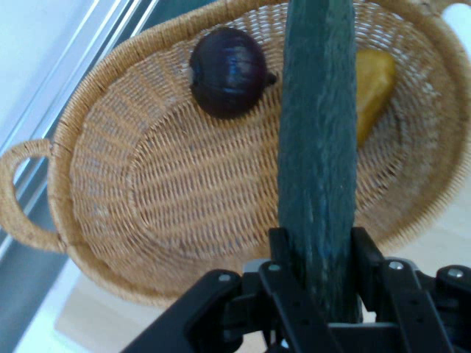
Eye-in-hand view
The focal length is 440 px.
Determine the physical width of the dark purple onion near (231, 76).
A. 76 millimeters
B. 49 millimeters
A
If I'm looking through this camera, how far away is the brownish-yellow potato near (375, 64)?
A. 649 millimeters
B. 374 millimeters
B
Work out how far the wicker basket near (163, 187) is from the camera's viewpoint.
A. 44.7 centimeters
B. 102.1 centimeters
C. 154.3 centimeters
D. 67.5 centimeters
A
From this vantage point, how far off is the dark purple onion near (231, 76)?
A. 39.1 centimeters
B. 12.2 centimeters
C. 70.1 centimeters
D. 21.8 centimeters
A
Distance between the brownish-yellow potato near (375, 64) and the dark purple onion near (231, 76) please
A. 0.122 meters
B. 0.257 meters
A
